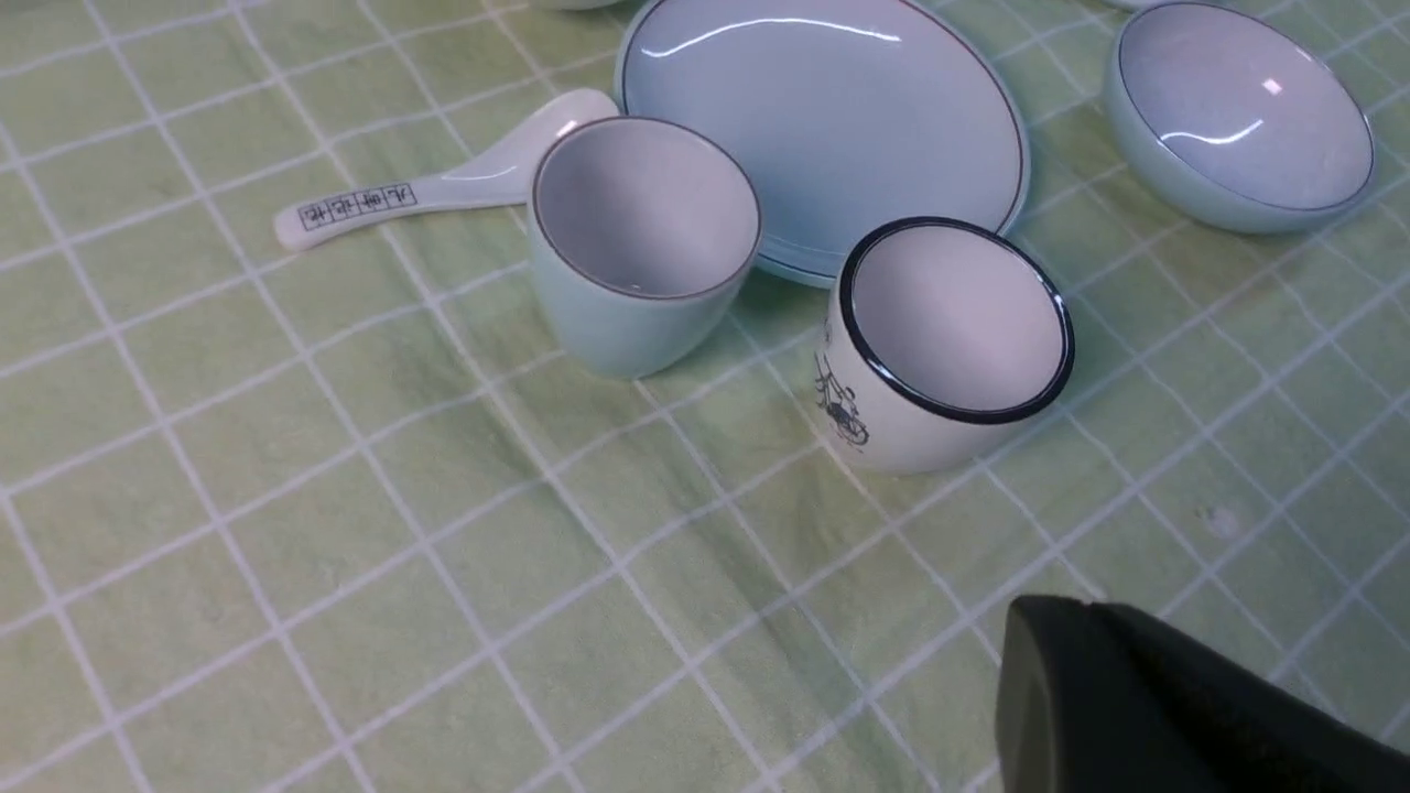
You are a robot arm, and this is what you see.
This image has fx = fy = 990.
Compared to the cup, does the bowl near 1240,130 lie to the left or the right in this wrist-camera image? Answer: right
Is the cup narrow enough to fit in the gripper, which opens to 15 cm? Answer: yes
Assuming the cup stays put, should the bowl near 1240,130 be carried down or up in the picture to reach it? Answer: down
